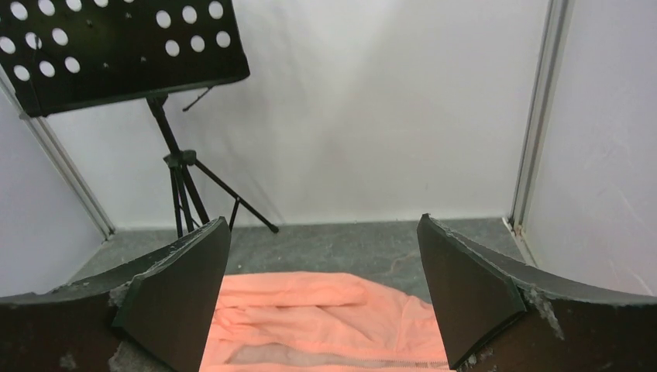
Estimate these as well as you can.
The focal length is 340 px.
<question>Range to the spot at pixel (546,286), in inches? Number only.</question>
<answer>2.9</answer>
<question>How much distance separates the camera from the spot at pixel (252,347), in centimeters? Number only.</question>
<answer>61.3</answer>
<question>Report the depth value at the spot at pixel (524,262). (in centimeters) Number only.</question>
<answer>69.8</answer>
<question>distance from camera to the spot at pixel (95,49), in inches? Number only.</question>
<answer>20.9</answer>
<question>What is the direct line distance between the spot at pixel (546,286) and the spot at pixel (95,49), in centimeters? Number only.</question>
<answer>66.6</answer>
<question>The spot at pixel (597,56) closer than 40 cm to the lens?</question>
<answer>No</answer>
